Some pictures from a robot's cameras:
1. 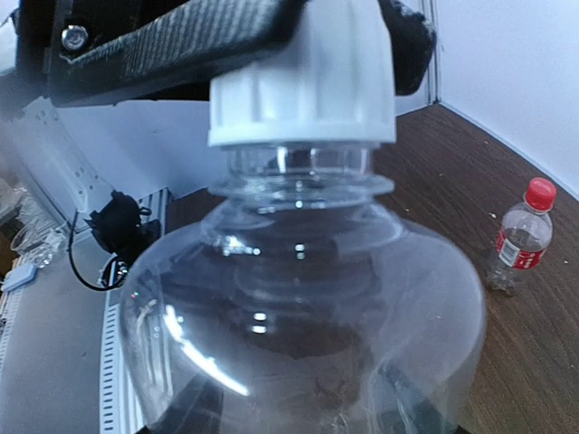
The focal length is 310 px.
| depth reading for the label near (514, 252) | 263 millimeters |
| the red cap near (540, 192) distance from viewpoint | 221 millimeters |
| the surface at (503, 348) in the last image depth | 272 millimeters |
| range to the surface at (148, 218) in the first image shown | 616 millimeters |
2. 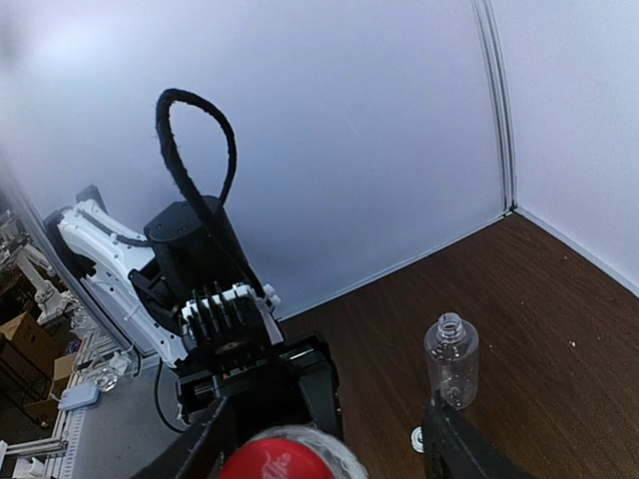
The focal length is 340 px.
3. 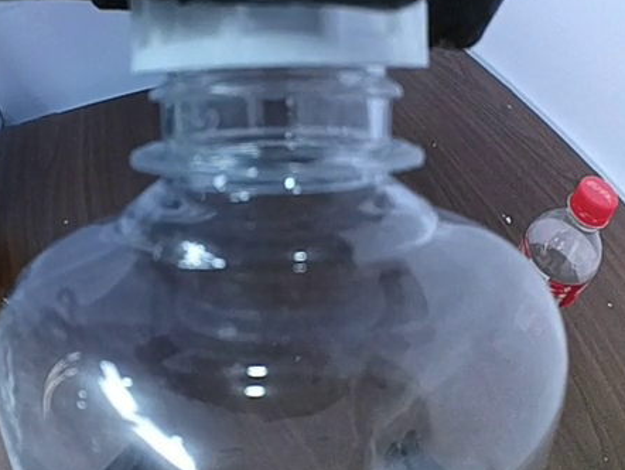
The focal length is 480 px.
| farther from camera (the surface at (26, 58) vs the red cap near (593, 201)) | The surface at (26, 58) |
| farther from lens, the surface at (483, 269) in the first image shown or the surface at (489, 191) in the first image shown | The surface at (489, 191) in the first image shown |
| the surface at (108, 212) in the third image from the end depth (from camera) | 415 millimeters |
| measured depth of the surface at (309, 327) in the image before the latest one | 660 millimeters |
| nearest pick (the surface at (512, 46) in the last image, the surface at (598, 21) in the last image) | The surface at (598, 21) in the last image |
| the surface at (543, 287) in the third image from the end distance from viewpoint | 303 millimeters |
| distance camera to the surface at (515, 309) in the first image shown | 299 millimeters |
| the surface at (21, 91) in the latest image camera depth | 554 millimeters |
